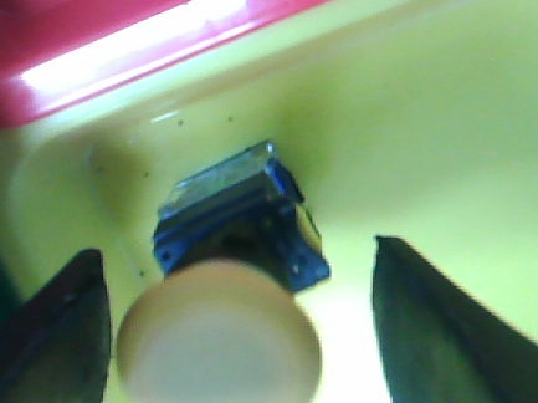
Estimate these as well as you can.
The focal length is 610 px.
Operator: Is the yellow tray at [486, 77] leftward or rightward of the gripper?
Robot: It's right for the yellow tray at [486, 77].
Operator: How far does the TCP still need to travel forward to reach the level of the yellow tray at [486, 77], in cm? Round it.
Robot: Something like 6cm.
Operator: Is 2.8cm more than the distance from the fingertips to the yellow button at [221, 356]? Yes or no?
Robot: yes
